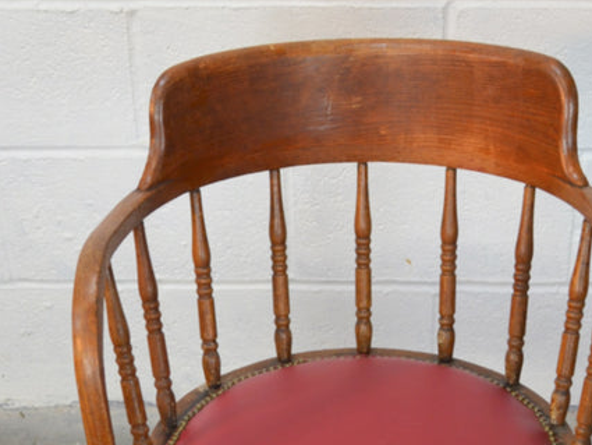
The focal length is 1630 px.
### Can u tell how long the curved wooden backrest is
0.47 m

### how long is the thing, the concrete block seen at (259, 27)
0.42 m

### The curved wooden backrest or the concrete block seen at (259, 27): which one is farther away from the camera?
the concrete block

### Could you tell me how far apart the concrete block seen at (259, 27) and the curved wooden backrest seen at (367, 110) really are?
0.46 m

